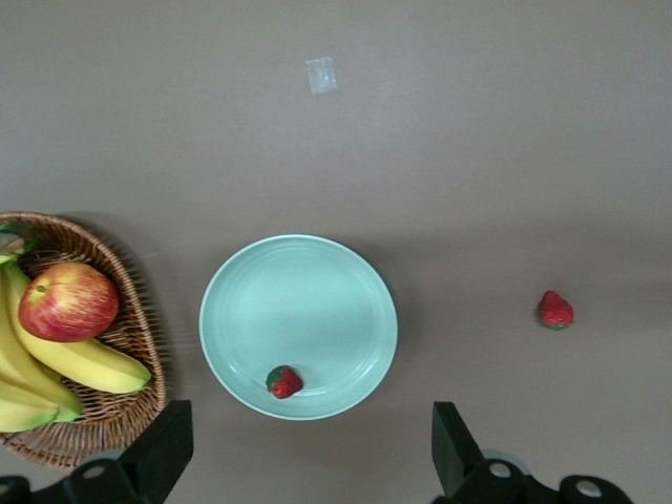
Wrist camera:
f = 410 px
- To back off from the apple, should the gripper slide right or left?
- Right
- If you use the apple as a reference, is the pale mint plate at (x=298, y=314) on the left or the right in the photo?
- Right
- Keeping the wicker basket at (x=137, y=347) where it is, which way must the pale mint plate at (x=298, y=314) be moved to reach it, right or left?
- Left
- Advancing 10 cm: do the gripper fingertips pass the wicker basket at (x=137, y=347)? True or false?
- False
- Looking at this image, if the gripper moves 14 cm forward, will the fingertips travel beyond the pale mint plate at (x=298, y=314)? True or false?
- False
